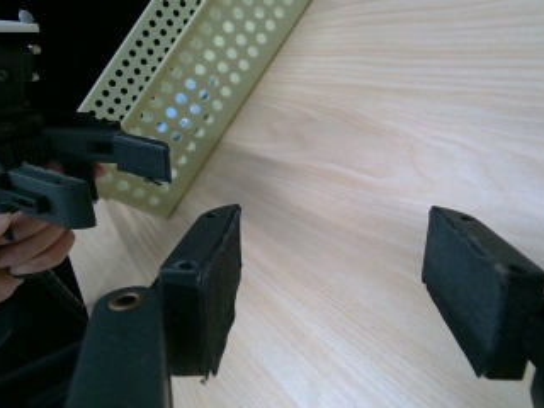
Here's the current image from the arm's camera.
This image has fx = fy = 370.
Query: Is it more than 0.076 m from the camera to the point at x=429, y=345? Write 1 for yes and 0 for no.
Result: 1
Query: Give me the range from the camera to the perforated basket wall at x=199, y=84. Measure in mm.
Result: 328 mm.
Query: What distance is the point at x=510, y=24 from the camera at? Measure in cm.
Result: 19 cm.
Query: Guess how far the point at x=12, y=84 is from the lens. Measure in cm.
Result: 24 cm.
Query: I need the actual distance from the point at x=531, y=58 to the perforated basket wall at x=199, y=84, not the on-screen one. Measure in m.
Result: 0.25 m.
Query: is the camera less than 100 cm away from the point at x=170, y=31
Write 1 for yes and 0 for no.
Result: 1
